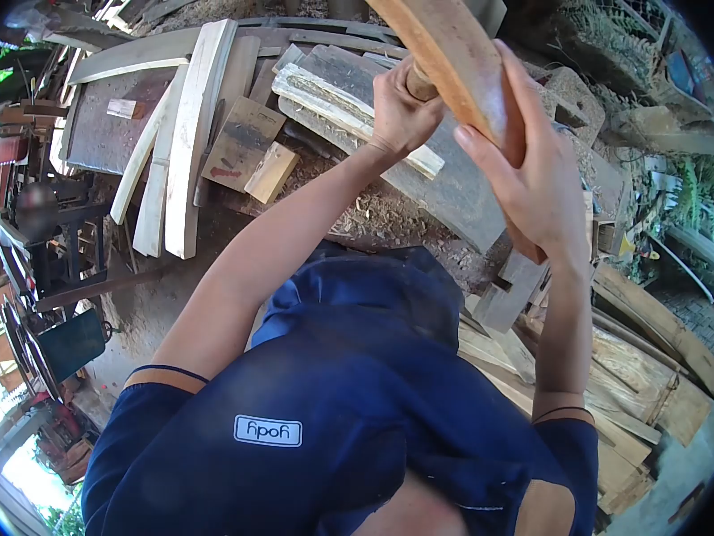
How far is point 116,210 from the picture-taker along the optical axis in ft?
1.964

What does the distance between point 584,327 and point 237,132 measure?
648 millimetres

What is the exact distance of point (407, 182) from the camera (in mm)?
427

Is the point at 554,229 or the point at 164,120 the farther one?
the point at 164,120

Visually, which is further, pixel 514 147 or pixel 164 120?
pixel 164 120

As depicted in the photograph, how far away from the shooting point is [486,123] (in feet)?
0.500

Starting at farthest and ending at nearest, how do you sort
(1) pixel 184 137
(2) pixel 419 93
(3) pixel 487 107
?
(1) pixel 184 137, (2) pixel 419 93, (3) pixel 487 107

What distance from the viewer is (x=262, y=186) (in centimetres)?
54.8

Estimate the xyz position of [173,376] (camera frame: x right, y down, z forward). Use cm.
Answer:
(-12.3, 7.4, 14.5)

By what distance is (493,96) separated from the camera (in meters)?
0.143

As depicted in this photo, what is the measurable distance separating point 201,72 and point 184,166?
0.231 m

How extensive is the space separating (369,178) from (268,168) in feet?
1.169

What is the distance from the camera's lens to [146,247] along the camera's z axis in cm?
61.7

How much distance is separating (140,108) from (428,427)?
3.233 feet

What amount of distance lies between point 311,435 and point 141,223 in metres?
0.790

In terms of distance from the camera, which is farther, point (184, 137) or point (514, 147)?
point (184, 137)

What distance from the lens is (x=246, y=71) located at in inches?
18.19

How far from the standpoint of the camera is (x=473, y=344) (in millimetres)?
1084

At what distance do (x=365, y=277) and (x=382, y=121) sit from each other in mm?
190

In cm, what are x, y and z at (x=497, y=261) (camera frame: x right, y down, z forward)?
(33.2, -1.5, 59.1)

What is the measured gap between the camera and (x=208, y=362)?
16.9 cm

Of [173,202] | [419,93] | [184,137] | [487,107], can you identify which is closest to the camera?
[487,107]

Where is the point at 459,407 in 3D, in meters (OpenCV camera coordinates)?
(0.067, 0.090, 0.152)
